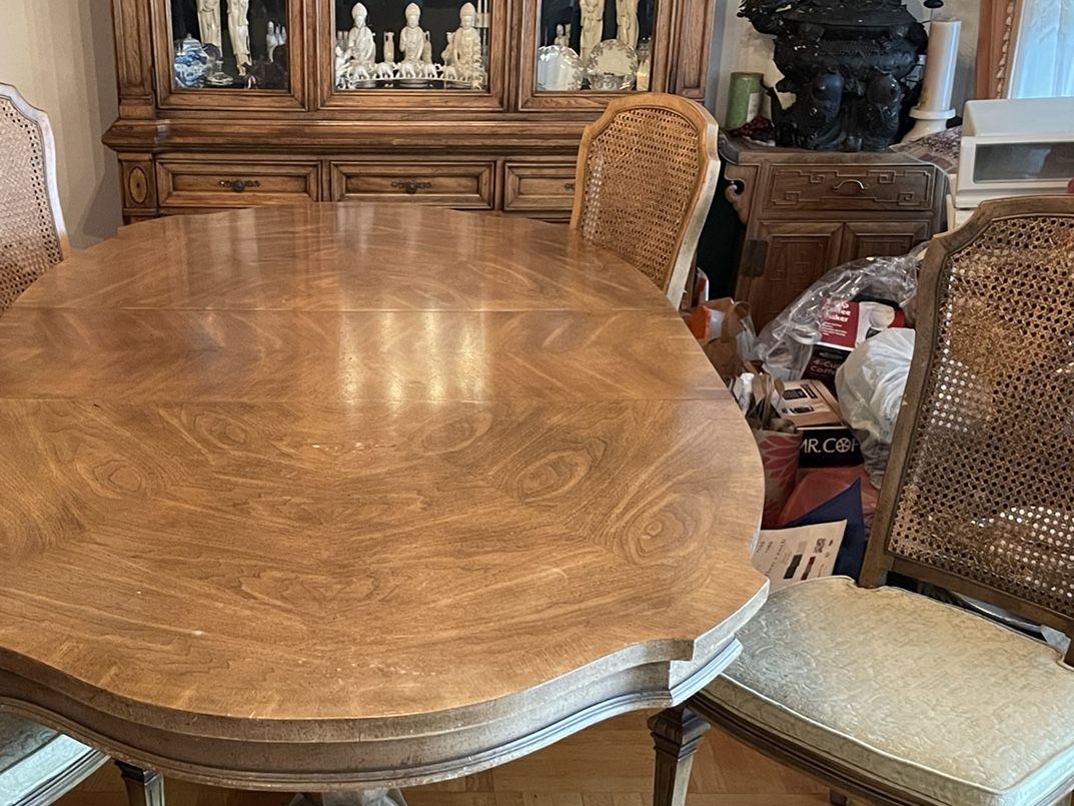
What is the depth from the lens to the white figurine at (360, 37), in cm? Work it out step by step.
Edge pixels: (361, 1), (361, 66)
Real size across the view ≈ 15.5 cm
Apparent size = 66 - 1 = 65 px
Focal length ≈ 1410 px
Distance from the camera = focal length · real size / apparent size = 1410 · 15.5 / 65 = 336.2 cm
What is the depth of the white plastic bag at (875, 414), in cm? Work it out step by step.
Edge pixels: (910, 328), (872, 479)
Real size across the view ≈ 29.2 cm
Apparent size = √((910 - 872)² + (479 - 328)²) = 156 px
Distance from the camera = focal length · real size / apparent size = 1410 · 29.2 / 156 = 263.9 cm
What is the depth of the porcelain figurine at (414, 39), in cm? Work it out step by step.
Edge pixels: (411, 2), (417, 69)
Real size across the view ≈ 16.3 cm
Apparent size = √((417 - 411)² + (69 - 2)²) = 67 px
Distance from the camera = focal length · real size / apparent size = 1410 · 16.3 / 67 = 343.0 cm
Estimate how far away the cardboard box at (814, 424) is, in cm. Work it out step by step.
Edge pixels: (796, 381), (835, 467)
Real size across the view ≈ 18.3 cm
Apparent size = √((835 - 796)² + (467 - 381)²) = 94 px
Distance from the camera = focal length · real size / apparent size = 1410 · 18.3 / 94 = 274.5 cm
